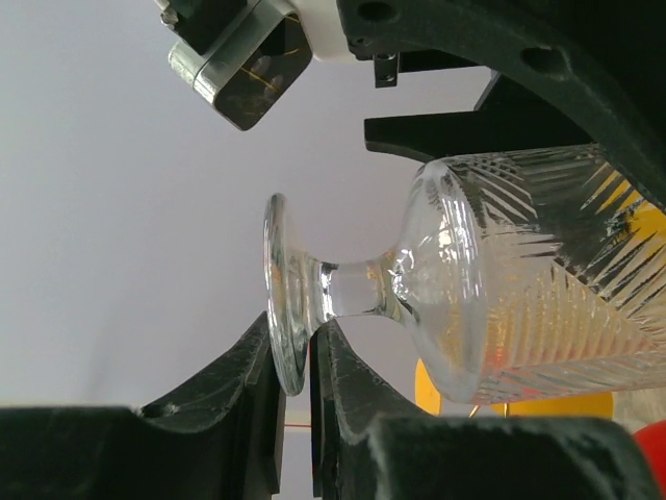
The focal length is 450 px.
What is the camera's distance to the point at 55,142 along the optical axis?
660 mm

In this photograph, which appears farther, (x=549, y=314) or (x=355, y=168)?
(x=355, y=168)

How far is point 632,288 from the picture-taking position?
0.318 feet

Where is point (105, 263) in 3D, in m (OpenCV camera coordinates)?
(-0.350, 0.020, 0.678)

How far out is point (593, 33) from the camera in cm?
8.7

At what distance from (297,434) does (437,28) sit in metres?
0.682

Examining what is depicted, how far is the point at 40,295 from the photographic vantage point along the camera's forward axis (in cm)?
67.7

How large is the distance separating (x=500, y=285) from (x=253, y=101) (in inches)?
4.75

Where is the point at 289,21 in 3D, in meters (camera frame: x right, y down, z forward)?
(-0.015, -0.078, 0.153)

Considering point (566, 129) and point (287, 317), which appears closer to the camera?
point (287, 317)

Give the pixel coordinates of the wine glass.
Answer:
(543, 282)

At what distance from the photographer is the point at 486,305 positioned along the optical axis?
0.318 ft

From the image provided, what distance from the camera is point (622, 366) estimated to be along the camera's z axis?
0.344 feet

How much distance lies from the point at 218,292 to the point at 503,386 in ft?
2.032

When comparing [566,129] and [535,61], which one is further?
[566,129]

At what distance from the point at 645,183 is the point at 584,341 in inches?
1.42

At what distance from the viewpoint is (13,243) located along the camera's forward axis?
0.669 metres

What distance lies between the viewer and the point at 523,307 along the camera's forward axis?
9.8 centimetres
